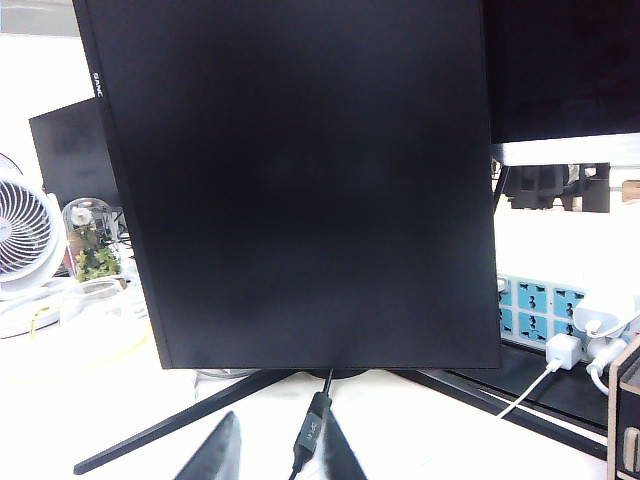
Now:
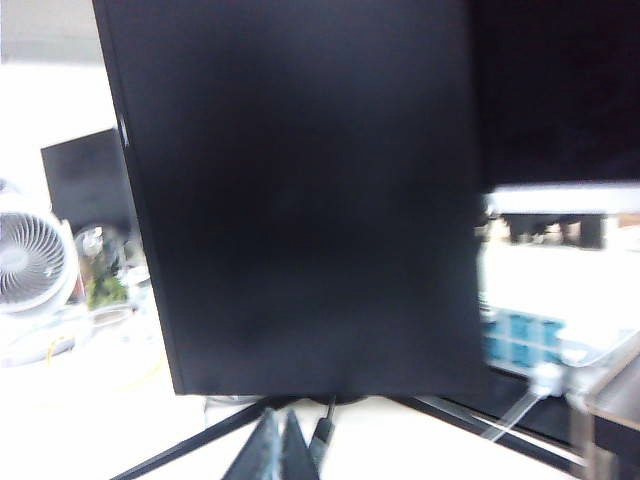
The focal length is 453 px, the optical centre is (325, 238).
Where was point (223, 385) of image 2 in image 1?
[212, 359]
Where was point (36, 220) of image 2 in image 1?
[18, 189]
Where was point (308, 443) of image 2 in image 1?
[303, 418]
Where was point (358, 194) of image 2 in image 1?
[357, 149]
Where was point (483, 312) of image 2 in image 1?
[496, 281]
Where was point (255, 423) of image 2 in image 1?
[247, 398]
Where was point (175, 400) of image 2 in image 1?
[162, 374]
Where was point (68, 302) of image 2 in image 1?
[56, 274]
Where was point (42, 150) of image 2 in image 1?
[30, 120]
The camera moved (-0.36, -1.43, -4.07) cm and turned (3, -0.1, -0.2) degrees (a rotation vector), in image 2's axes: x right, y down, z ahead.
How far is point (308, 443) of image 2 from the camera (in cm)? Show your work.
In image 1: (303, 418)
Lens distortion: small
Without the rotation = (303, 418) rotated by (-3, 0.1, 0.2) degrees = (303, 446)
Parallax in x = 303 - 308 = -5 px, too small to triangulate
Depth by eye ≈ 50.3 cm
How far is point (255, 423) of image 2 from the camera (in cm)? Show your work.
In image 1: (247, 398)
Lens distortion: small
Without the rotation = (247, 398) rotated by (-3, 0.1, 0.2) degrees = (246, 425)
Parallax in x = 246 - 255 = -9 px, too small to triangulate
Depth by eye ≈ 55.4 cm
